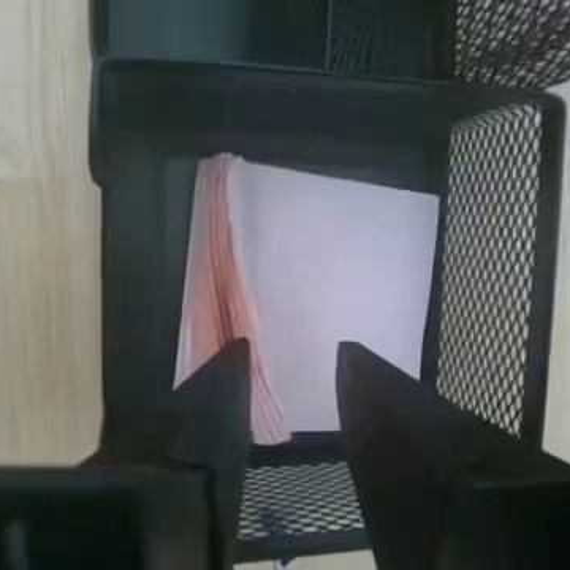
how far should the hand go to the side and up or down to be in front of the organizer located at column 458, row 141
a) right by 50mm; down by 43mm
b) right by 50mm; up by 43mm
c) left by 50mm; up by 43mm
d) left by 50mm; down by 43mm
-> b) right by 50mm; up by 43mm
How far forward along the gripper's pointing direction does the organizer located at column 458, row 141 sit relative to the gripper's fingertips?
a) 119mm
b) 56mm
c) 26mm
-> b) 56mm
